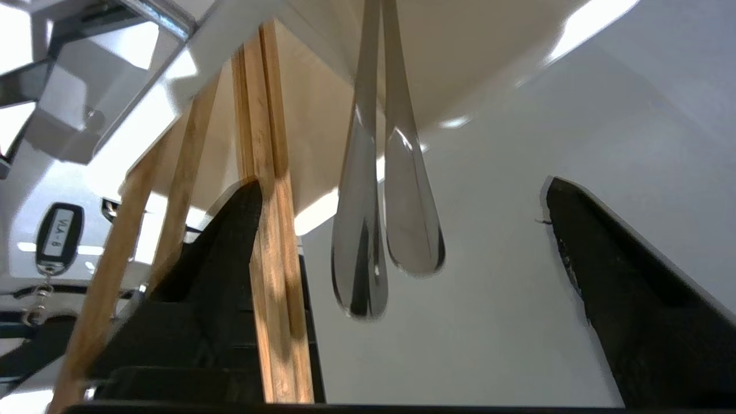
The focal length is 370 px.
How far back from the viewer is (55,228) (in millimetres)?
329

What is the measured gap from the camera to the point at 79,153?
0.516 meters

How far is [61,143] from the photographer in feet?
1.651

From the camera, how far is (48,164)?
1.715 ft

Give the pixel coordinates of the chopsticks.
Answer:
(269, 230)

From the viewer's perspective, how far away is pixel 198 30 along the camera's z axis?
0.305 feet

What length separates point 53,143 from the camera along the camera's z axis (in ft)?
1.651

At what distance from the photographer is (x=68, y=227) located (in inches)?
13.18

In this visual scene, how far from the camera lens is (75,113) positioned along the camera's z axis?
1.568 feet
